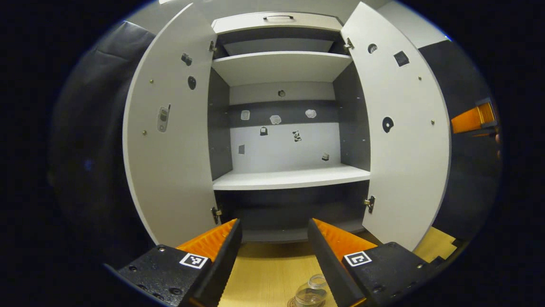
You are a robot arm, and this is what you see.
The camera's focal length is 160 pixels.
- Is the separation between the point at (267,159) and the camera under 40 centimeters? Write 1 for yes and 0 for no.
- 0
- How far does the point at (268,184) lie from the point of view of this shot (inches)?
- Somewhere near 15 inches.
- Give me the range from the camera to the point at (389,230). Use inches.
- Roughly 10 inches from the viewpoint.
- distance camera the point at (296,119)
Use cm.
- Estimated at 65 centimeters.
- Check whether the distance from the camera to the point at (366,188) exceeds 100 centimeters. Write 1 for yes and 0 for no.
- 0
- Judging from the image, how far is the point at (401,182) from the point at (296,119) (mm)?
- Best guess: 506 millimeters.
